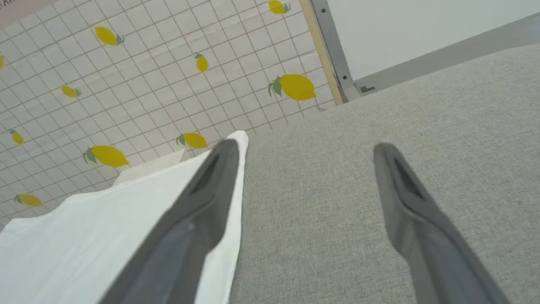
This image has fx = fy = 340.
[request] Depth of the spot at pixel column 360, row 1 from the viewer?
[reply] Somewhere near 93.3 cm.
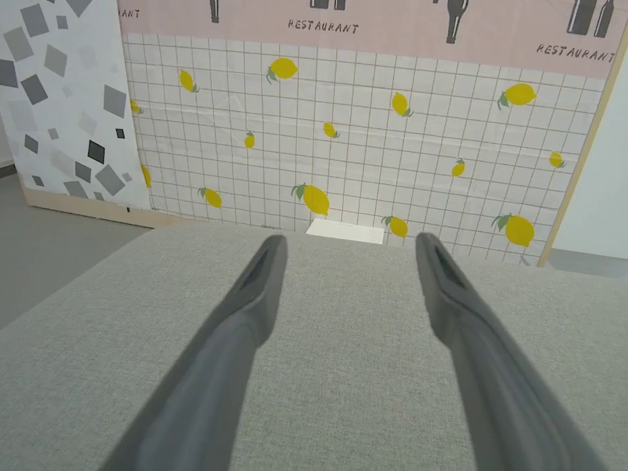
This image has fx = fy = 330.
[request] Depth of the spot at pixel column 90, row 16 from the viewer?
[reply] Somewhere near 91.8 cm.
